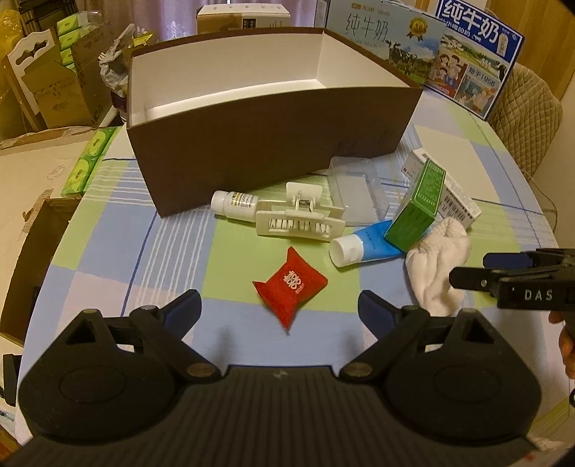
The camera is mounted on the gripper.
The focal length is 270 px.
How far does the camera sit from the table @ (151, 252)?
roughly 24.9 centimeters
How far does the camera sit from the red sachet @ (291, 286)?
roughly 21.5 centimeters
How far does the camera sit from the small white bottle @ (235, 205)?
roughly 26.2 centimeters
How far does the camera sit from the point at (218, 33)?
roughly 33.5 centimeters
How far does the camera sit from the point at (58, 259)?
roughly 22.6 centimeters
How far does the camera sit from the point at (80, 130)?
roughly 79.3 centimeters
